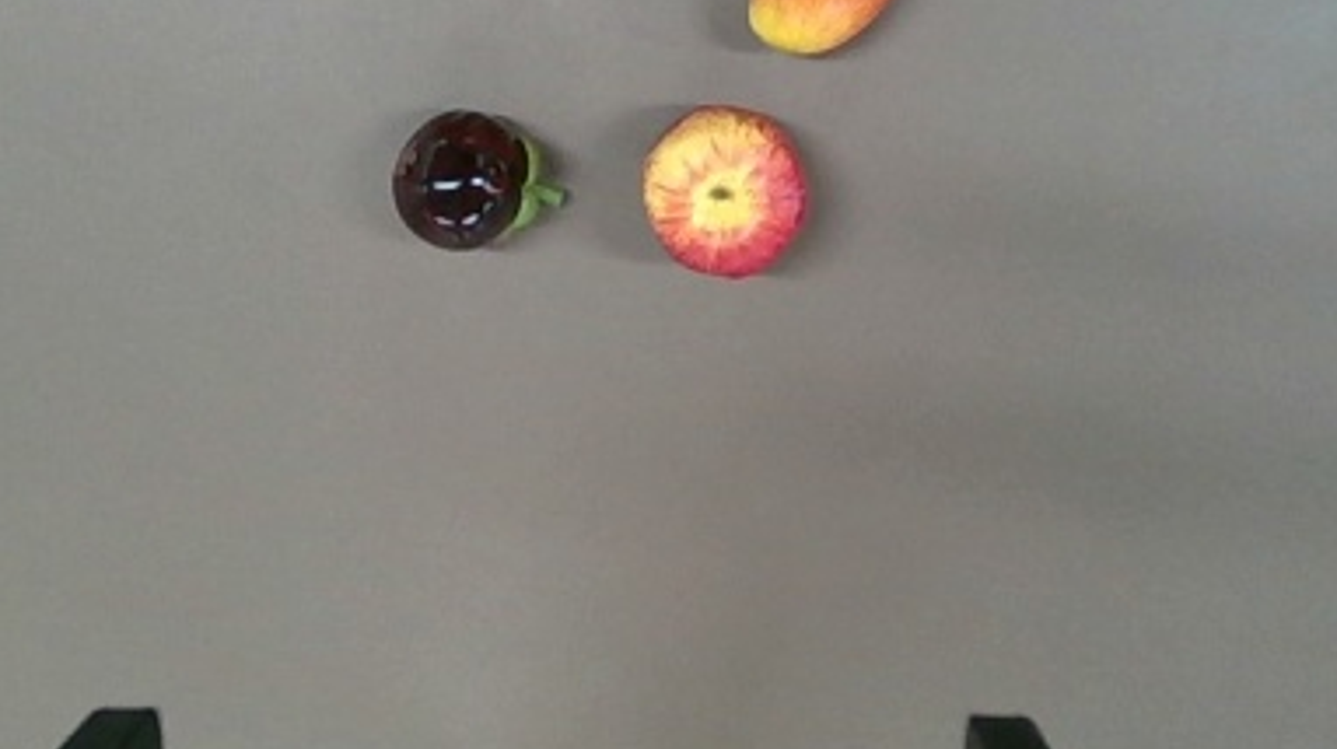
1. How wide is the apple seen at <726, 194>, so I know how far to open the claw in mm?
70 millimeters
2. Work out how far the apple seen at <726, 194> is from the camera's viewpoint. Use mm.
571 millimeters
